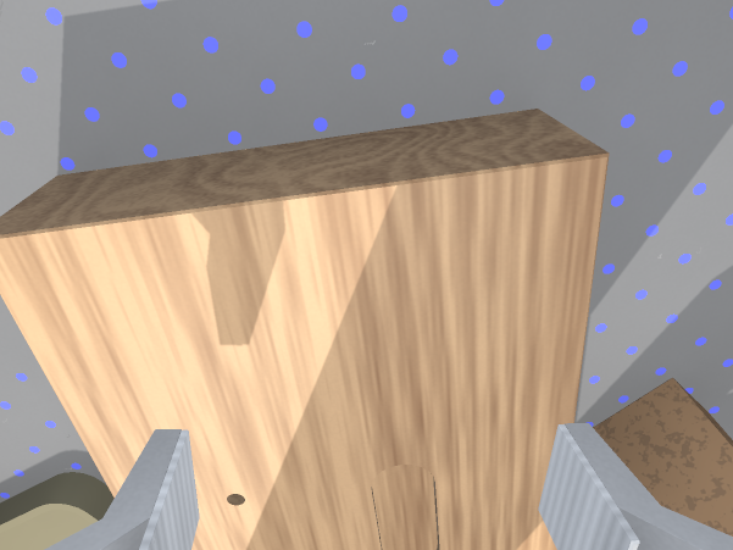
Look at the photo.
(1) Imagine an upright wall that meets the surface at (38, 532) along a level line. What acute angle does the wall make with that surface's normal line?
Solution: 0 degrees
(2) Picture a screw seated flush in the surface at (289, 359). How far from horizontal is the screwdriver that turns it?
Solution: 90 degrees
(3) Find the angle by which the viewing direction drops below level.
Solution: 59 degrees
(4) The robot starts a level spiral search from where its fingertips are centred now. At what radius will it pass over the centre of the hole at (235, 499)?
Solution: 4.8 cm
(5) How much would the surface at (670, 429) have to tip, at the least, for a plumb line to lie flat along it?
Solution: 0 degrees
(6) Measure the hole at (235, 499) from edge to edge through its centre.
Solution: 0.5 cm
